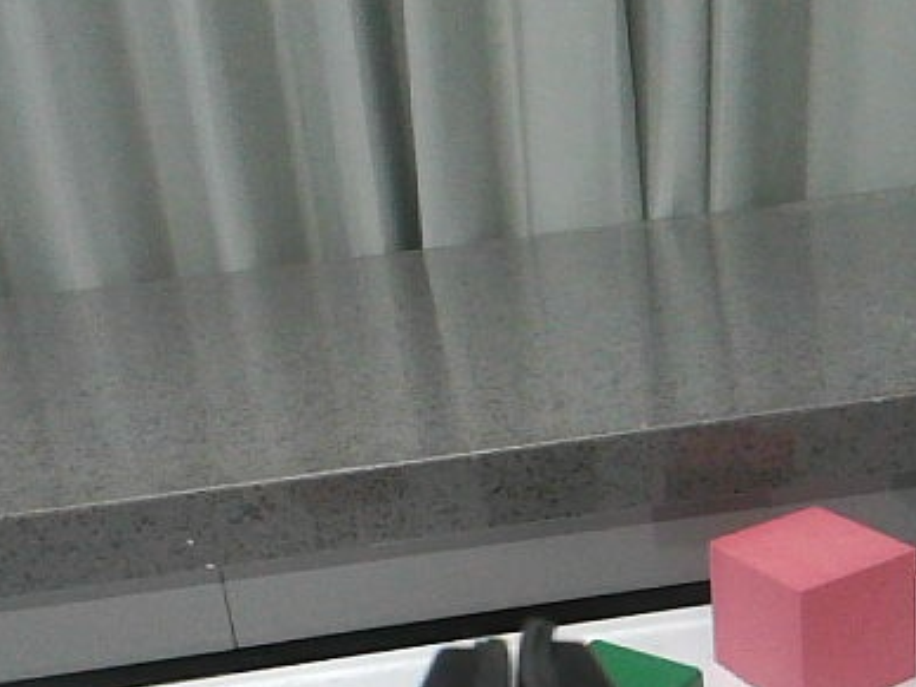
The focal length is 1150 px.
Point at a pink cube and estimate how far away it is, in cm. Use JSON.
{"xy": [815, 591], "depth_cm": 45.6}
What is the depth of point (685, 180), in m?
1.133
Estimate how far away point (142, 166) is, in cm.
112.7
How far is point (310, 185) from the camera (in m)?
1.137
